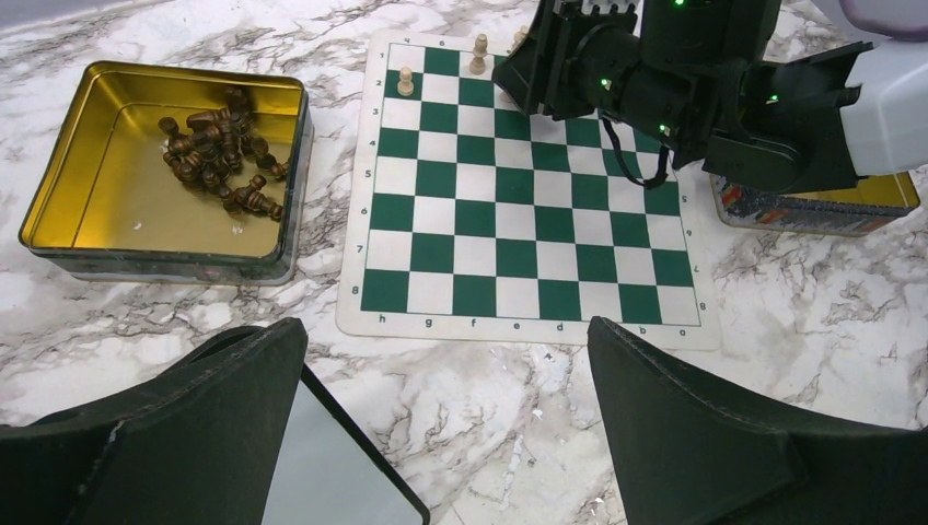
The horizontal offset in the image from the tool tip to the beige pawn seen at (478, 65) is 2.1 cm to the right.
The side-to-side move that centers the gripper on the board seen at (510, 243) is 4.7 cm to the right.
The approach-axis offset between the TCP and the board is 20.9 cm.
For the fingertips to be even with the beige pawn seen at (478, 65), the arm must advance 39.7 cm.
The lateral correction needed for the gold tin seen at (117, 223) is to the left.
